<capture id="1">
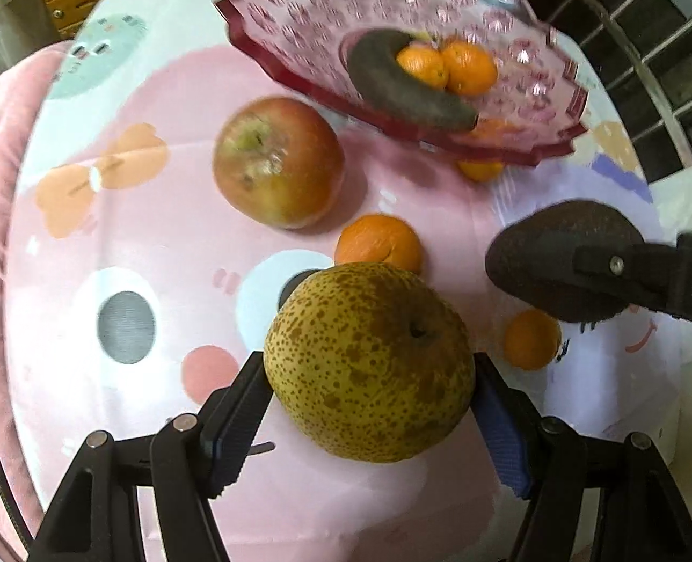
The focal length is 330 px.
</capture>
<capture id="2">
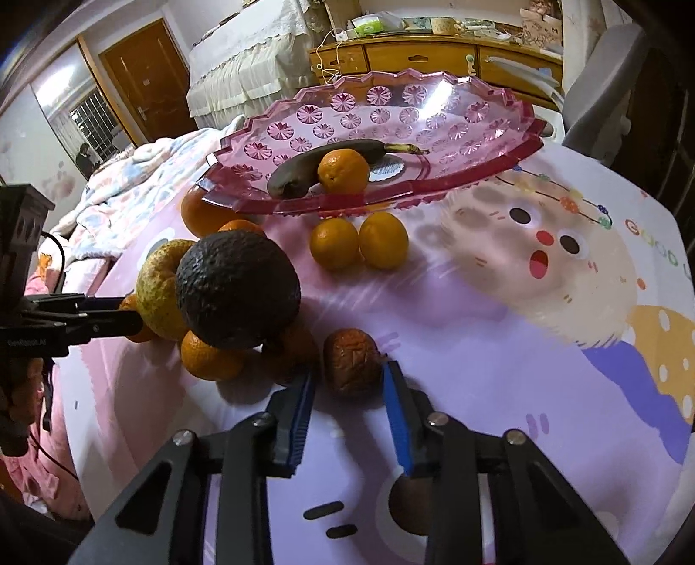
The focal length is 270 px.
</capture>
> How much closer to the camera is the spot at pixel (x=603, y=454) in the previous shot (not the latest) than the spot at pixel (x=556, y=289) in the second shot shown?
71 mm.
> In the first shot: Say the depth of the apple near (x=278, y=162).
Approximately 134 mm.
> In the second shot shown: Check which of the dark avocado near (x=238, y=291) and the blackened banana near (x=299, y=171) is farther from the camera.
The blackened banana.
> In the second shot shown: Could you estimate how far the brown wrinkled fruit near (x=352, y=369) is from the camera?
Approximately 113 mm.
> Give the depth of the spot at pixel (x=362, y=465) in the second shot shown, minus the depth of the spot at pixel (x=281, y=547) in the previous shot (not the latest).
-43 mm.
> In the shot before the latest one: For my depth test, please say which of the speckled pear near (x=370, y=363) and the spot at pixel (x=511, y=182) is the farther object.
The spot at pixel (x=511, y=182).
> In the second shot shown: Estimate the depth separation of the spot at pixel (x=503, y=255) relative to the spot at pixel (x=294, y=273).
Approximately 30 mm.
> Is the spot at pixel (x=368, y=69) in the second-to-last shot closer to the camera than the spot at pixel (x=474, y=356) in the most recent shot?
No.
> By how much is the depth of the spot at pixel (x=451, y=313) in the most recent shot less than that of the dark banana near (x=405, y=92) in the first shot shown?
23 mm.
